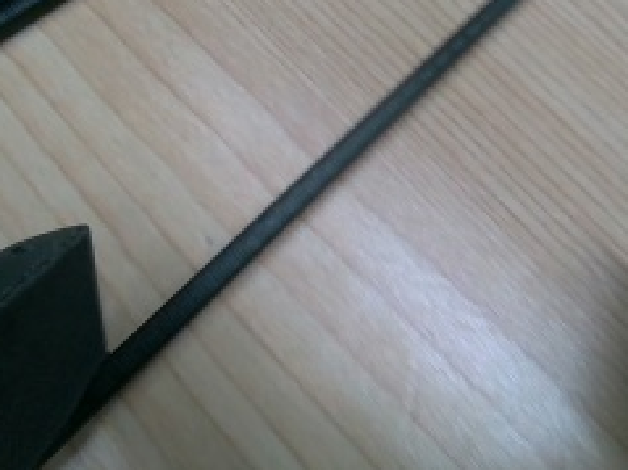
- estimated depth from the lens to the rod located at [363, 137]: 108mm
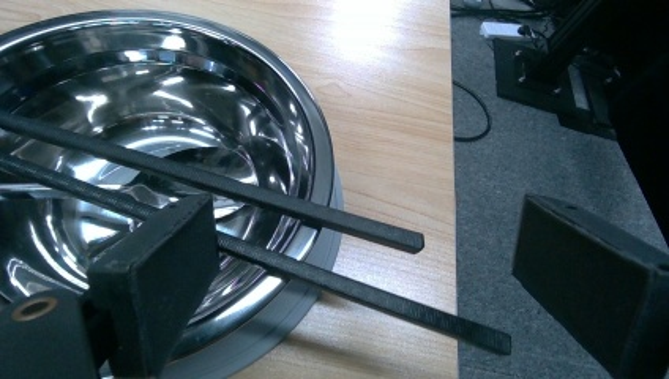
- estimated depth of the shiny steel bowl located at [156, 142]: 160mm
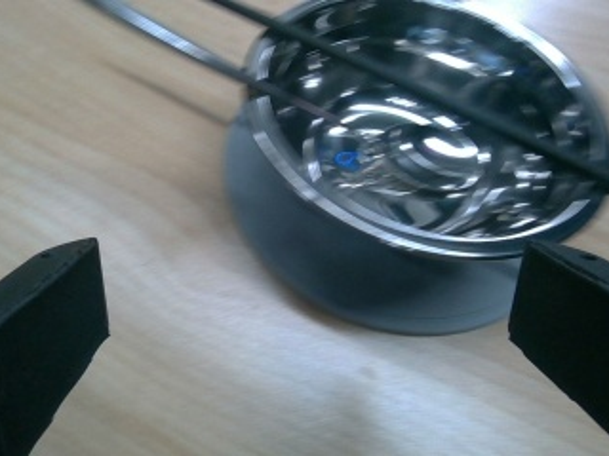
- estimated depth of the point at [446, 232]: 178mm
